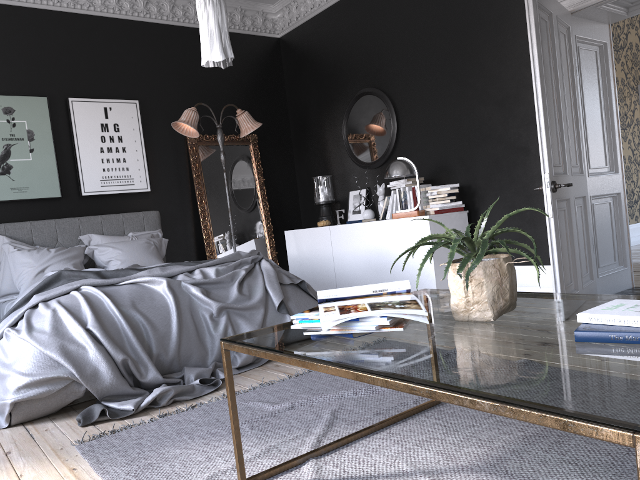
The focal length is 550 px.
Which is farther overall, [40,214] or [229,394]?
[40,214]

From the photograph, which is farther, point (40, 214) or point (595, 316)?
point (40, 214)

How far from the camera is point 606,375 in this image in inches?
43.7

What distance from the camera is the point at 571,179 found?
412 centimetres

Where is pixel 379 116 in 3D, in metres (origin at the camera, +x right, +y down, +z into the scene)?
(0.67, -1.52, 6.25)

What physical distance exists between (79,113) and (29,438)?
4.11 meters

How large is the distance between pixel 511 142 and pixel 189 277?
3.08 metres

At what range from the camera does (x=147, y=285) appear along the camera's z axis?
387cm

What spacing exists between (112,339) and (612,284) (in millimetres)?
4051

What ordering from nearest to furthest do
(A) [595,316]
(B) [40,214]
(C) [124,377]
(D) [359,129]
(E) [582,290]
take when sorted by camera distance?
(A) [595,316] → (C) [124,377] → (E) [582,290] → (B) [40,214] → (D) [359,129]

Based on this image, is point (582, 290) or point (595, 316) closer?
point (595, 316)

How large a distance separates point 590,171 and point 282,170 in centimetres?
406

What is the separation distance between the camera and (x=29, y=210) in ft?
18.8

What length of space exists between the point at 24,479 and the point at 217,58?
2.20m

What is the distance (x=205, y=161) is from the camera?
686 cm

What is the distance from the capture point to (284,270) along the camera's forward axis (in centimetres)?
443

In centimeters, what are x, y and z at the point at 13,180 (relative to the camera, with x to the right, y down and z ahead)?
(-310, -71, 560)

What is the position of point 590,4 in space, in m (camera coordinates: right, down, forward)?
(2.10, -1.92, 4.31)

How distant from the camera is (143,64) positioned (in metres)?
6.48

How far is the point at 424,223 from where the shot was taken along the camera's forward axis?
5.09 metres

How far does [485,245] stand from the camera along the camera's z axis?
1.67 meters

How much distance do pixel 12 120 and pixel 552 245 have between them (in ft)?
17.1

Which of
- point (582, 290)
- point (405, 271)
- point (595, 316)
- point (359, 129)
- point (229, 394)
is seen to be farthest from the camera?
point (359, 129)
